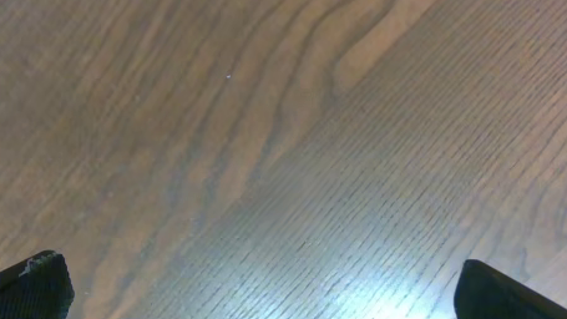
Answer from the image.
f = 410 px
Work out how much farther the spot at pixel x=449, y=226 lies from the camera than the spot at pixel x=459, y=288 does. In inches, please. Digits only.
Answer: 7.4
For this image, is the spot at pixel x=152, y=33 less than 20 inches away from the camera?
Answer: Yes
What's the camera depth reading for the spot at pixel x=110, y=317? In inches, please. Digits only.
Answer: 10.7
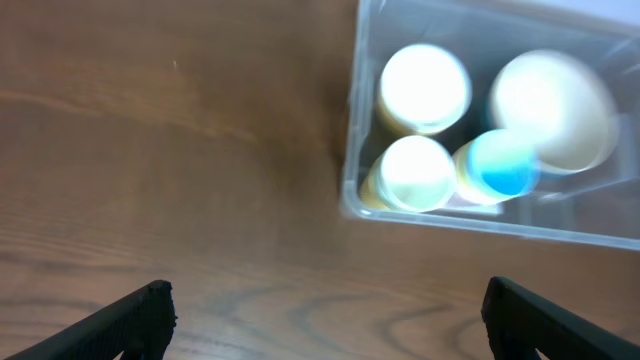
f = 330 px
Work out how much farther the spot at pixel x=545, y=291 lies from the camera than the spot at pixel x=198, y=279 does. In inches, please. Digits only.
Answer: 2.4
For this image, is the spot at pixel x=102, y=41 less than 45 inches away from the camera?
Answer: Yes
What's the camera depth reading for the spot at pixel x=234, y=277? In inches, please. Digits only.
Answer: 16.1
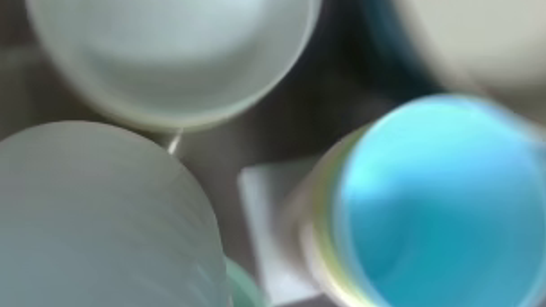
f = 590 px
Work out how much farther the spot at pixel x=266, y=273 lies from the camera than the spot at pixel x=471, y=162 does. In inches, please. Digits only.
Answer: 3.1
For this image, is the spot at pixel x=24, y=49 less than 20 inches away from the camera?
Answer: Yes
What's the camera depth reading for the spot at pixel x=54, y=58? In inches, please. Digits only.
Answer: 8.9
